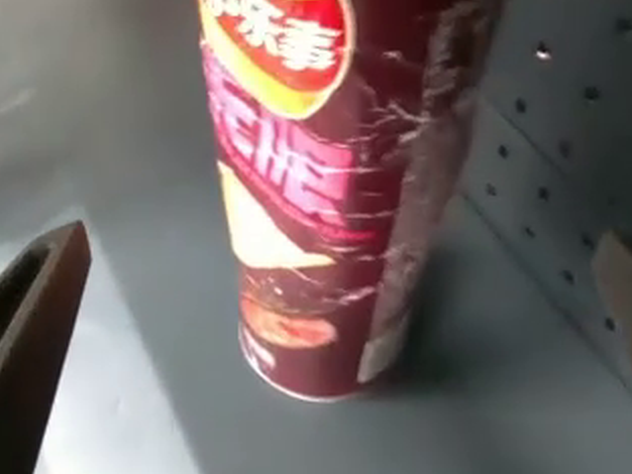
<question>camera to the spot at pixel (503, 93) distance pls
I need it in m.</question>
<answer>0.255 m</answer>
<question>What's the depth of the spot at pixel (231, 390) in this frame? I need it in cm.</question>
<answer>25.9 cm</answer>
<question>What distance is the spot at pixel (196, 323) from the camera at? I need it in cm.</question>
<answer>27.5 cm</answer>
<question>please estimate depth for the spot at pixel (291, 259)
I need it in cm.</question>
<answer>17.7 cm</answer>
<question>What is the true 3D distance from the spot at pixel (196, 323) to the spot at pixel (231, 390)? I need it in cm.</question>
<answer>3.4 cm</answer>
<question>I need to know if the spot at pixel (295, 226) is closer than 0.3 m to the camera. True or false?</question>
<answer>true</answer>
